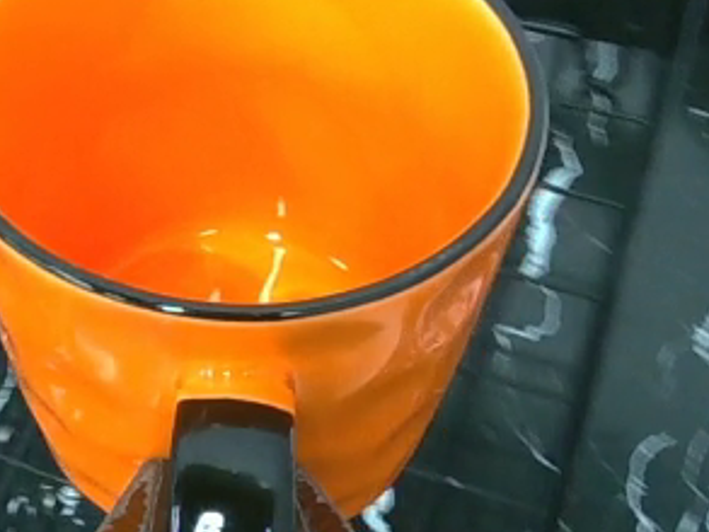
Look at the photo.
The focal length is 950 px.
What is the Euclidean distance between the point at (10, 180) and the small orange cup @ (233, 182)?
around 5.3 centimetres

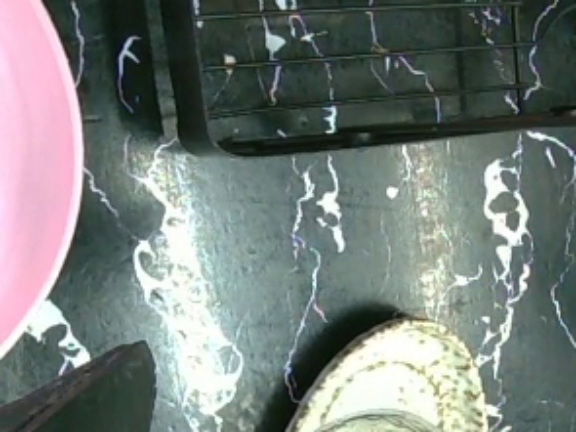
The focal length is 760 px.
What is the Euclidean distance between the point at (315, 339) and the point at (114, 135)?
around 11.9 centimetres

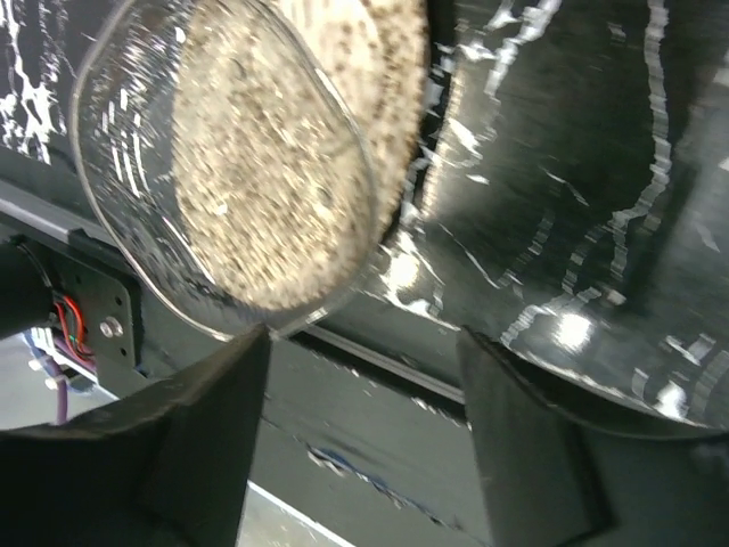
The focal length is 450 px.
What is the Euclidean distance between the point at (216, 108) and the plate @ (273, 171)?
around 3.9 centimetres

